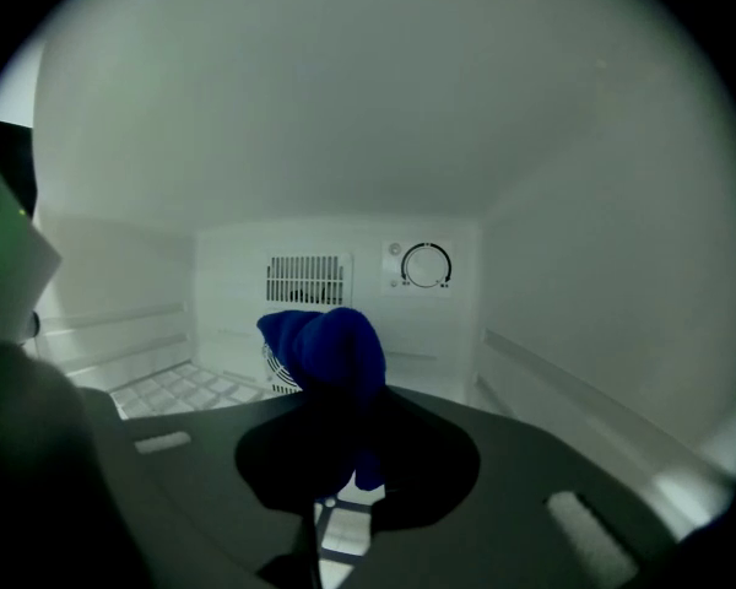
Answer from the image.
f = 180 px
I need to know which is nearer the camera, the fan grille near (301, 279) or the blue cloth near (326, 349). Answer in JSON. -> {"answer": "blue cloth"}
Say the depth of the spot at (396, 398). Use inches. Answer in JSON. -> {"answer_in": 3.3}
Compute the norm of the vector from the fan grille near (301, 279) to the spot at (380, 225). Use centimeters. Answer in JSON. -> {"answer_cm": 9.4}
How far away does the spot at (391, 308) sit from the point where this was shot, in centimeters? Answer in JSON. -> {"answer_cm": 16.9}
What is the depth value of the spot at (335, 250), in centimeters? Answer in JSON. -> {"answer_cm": 17.2}
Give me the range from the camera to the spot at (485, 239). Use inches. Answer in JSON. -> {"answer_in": 5.5}
